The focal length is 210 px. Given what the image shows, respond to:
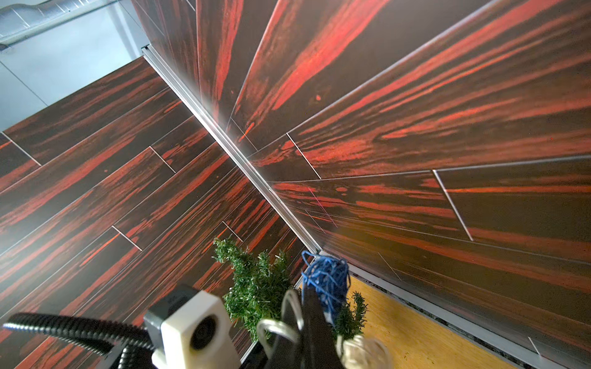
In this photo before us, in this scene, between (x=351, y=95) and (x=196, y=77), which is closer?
(x=351, y=95)

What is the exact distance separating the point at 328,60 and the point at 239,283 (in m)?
0.312

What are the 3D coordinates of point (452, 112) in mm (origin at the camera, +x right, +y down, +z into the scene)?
(129, -55, 174)

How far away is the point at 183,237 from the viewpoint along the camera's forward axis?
2.427 feet

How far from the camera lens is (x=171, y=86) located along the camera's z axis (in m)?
0.735

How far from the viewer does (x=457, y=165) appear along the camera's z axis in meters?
0.204

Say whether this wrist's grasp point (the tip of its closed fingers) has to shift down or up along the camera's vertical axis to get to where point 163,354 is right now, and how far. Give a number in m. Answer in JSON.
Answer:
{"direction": "down", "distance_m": 0.075}

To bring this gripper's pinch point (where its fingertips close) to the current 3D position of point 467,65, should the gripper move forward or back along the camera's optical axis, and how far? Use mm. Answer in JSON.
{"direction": "forward", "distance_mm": 52}

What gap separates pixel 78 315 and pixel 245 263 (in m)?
0.677

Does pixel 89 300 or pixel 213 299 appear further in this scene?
pixel 89 300

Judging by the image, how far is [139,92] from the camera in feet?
2.302

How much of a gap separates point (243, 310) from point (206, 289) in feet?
1.810

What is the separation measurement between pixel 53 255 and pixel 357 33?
915mm

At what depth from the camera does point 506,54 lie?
13.1cm

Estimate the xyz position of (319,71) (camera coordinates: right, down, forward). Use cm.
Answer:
(2.3, -12.1, 24.1)

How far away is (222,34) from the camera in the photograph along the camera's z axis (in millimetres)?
325

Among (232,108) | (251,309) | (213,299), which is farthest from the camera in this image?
(232,108)

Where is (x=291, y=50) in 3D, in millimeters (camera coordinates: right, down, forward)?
(-10, -149, 249)

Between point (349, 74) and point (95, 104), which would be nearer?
point (349, 74)

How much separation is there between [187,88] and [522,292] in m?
0.916

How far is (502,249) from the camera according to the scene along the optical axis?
236 millimetres

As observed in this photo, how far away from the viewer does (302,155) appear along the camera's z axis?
41.9 cm

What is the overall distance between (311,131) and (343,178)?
0.321 feet

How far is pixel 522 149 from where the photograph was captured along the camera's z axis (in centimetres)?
15.8

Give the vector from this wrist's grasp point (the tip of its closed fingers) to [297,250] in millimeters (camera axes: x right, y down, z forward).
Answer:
(-6, 237, 844)

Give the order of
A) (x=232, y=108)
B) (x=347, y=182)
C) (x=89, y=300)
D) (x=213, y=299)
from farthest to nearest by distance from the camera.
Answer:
(x=89, y=300)
(x=232, y=108)
(x=347, y=182)
(x=213, y=299)

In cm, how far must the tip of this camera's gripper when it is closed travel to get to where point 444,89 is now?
18.3
